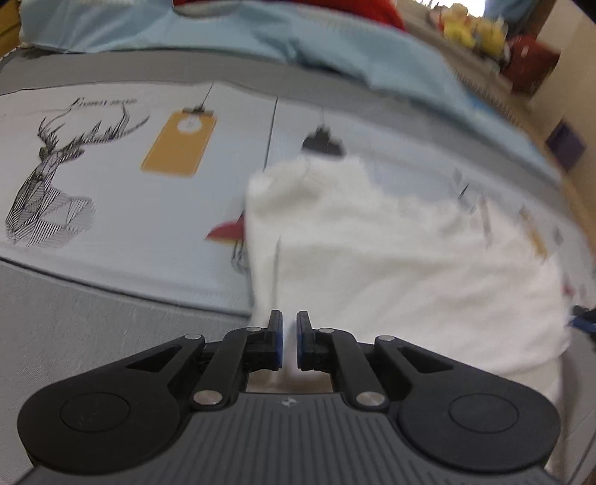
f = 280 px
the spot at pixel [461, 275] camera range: 252 millimetres
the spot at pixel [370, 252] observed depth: 222 millimetres
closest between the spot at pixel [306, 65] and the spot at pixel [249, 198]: the spot at pixel [249, 198]
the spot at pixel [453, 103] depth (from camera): 481 millimetres
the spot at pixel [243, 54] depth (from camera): 432 millimetres
